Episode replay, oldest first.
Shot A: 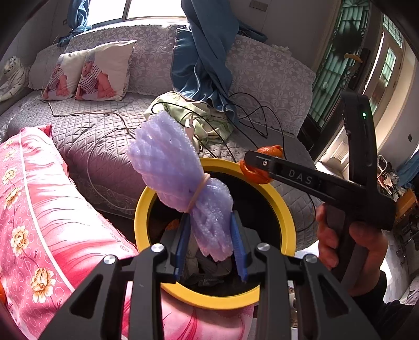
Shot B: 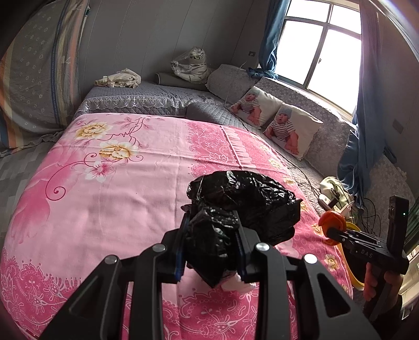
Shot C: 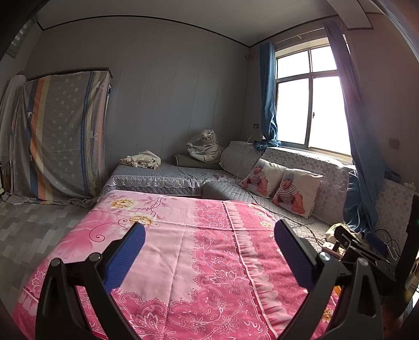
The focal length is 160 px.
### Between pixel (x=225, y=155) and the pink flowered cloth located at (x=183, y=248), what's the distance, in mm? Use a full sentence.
Between pixel (x=225, y=155) and the pink flowered cloth located at (x=183, y=248), the distance is 2176 millimeters.

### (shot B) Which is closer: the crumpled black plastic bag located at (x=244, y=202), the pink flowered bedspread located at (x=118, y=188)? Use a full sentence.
Depth-wise, of the crumpled black plastic bag located at (x=244, y=202) and the pink flowered bedspread located at (x=118, y=188), the nearer is the crumpled black plastic bag.

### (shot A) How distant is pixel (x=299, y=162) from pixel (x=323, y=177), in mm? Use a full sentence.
Going straight from pixel (x=323, y=177) to pixel (x=299, y=162) covers 622 millimeters.

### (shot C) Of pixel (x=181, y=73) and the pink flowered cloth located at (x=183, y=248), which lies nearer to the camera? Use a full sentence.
Measured from the camera, the closer of pixel (x=181, y=73) and the pink flowered cloth located at (x=183, y=248) is the pink flowered cloth located at (x=183, y=248).

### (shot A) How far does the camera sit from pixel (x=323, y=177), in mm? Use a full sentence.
The distance from the camera to pixel (x=323, y=177) comes out to 98 millimeters.

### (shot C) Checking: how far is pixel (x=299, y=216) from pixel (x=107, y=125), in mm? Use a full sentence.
The direct distance between pixel (x=299, y=216) and pixel (x=107, y=125) works out to 2572 millimeters.

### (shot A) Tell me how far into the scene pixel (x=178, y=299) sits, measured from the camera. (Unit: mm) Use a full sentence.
The distance from the camera to pixel (x=178, y=299) comes out to 167 millimeters.

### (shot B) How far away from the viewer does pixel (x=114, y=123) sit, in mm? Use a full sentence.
The camera sees pixel (x=114, y=123) at a depth of 410 millimeters.

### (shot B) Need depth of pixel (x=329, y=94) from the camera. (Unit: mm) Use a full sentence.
Pixel (x=329, y=94) lies at roughly 1255 millimeters from the camera.

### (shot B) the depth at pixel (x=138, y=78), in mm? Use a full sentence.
The depth at pixel (x=138, y=78) is 1418 millimeters.

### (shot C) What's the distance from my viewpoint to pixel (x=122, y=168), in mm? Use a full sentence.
The estimated depth of pixel (x=122, y=168) from the camera is 1607 millimeters.

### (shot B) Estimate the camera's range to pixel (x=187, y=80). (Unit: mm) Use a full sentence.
The depth at pixel (x=187, y=80) is 1813 millimeters.

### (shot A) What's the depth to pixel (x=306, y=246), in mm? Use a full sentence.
Looking through the camera, pixel (x=306, y=246) is about 537 millimeters away.

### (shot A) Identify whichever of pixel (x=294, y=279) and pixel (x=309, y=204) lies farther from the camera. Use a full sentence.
Comparing pixel (x=294, y=279) with pixel (x=309, y=204), the object at greater depth is pixel (x=309, y=204).

